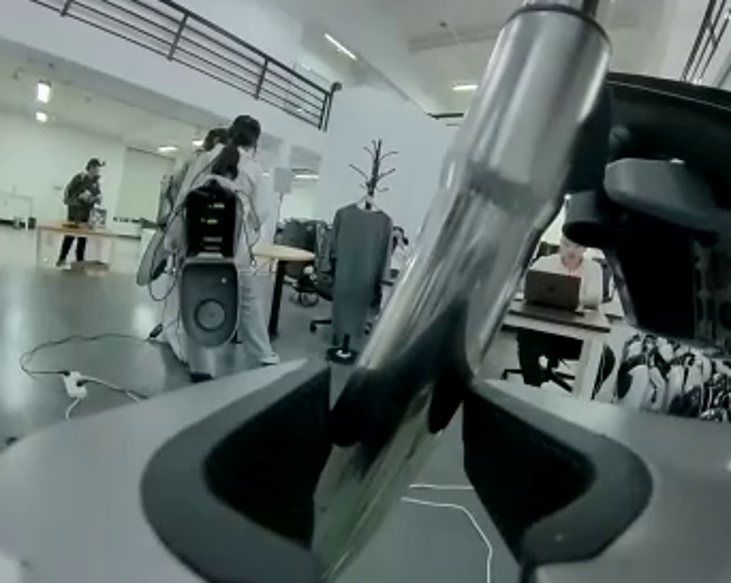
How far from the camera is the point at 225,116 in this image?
4.229 meters

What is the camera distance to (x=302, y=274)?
4.151 metres

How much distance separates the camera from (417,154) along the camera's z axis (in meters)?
4.525

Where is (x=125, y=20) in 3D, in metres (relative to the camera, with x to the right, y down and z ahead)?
(-3.238, -3.200, 2.678)

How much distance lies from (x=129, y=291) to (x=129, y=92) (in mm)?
2725

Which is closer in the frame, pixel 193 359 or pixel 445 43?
pixel 193 359

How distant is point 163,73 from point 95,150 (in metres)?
3.600

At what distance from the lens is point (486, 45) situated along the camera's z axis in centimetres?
585.3

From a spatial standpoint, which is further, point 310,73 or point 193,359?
point 310,73

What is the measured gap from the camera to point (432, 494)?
128.1cm

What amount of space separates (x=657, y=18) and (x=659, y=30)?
275 millimetres

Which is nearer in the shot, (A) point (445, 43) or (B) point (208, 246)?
(B) point (208, 246)

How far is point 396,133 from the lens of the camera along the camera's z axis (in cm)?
469.9

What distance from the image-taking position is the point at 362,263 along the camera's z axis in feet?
7.823

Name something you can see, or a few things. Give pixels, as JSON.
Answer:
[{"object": "silver wand", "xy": [516, 131]}, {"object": "nozzle", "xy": [717, 122]}]

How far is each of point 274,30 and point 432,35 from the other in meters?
3.780

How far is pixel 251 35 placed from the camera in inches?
162.93

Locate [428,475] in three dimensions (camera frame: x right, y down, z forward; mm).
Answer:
(264, 835, 1407)
